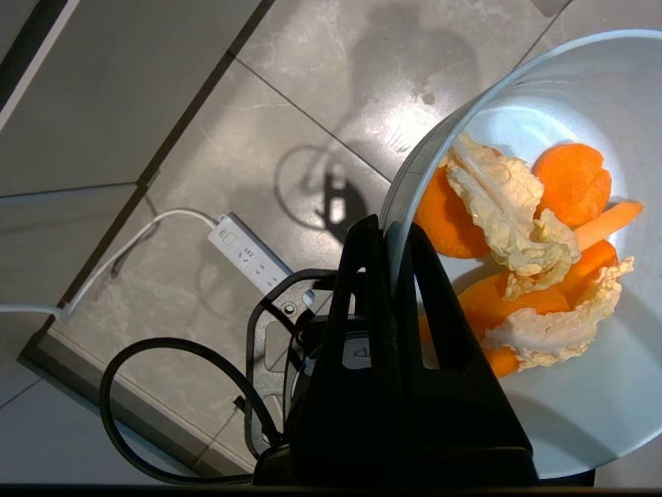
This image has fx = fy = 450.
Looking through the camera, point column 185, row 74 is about 586 millimeters away.
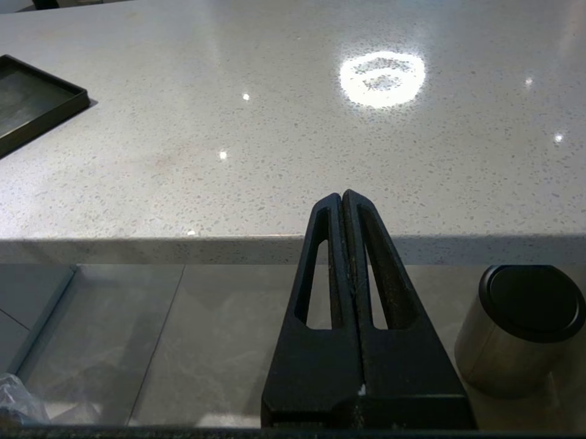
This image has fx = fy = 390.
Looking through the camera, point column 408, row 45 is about 483 millimeters away.
